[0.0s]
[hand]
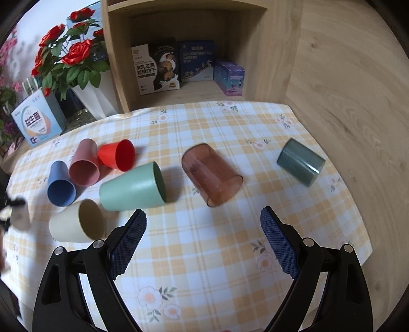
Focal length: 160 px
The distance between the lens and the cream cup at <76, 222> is 0.166 m.
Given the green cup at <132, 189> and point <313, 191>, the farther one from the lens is point <313, 191>.
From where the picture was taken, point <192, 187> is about 0.290 m away.
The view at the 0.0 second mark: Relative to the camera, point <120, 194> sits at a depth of 0.217 m.
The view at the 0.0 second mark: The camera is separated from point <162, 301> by 0.165 m.
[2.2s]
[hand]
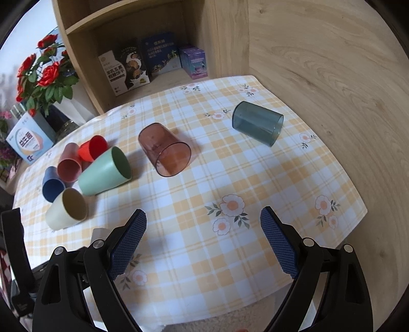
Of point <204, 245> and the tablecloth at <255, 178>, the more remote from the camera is the tablecloth at <255, 178>.
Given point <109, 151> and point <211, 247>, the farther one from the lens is point <109, 151>.
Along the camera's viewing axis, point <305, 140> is 0.304 m out.
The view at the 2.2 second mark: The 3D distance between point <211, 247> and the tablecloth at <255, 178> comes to 0.139 m.
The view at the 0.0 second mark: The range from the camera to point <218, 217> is 0.252 m.
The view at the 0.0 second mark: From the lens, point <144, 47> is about 0.428 m away.
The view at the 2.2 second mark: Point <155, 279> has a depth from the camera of 0.191 m.
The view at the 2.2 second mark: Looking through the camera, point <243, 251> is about 0.203 m away.
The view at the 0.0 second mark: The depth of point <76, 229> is 0.166 m.
